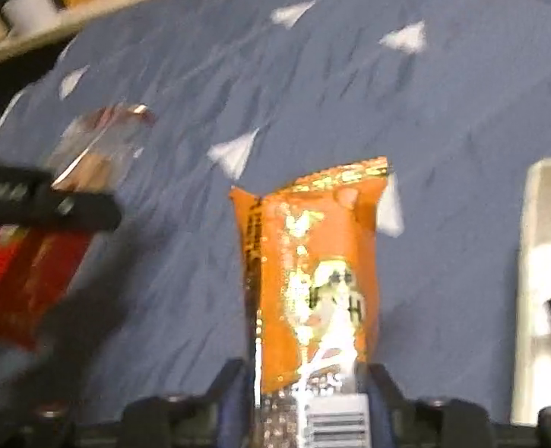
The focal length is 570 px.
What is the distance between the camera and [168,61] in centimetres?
47.5

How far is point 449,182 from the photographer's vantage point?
30.6cm

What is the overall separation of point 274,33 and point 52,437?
41.5 centimetres

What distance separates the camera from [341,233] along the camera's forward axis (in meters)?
0.156

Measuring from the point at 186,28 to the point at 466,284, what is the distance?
14.64 inches

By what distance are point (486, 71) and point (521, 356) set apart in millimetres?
231

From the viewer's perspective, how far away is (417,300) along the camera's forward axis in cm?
26.8

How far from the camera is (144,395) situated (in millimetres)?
277

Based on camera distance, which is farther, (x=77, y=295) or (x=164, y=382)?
(x=77, y=295)

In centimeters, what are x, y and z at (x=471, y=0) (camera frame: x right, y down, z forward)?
(15.3, -17.9, 40.6)

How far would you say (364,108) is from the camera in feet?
1.187

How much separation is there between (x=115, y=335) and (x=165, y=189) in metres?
0.107

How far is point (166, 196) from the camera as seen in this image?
0.366 m

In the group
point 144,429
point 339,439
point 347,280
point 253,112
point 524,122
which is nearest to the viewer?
point 144,429

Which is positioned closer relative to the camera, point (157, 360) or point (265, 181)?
point (157, 360)

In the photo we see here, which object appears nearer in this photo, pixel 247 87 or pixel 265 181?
pixel 265 181

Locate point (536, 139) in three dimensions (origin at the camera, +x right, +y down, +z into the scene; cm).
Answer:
(15.2, -5.0, 30.3)

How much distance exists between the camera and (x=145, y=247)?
0.343 metres

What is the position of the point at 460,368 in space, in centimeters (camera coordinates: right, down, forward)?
(8.3, 6.4, 23.8)

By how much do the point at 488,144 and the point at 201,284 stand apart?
0.184m

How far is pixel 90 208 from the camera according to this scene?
198 mm

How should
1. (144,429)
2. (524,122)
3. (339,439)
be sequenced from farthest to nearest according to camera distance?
1. (524,122)
2. (339,439)
3. (144,429)

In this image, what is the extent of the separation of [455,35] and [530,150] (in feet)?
0.421
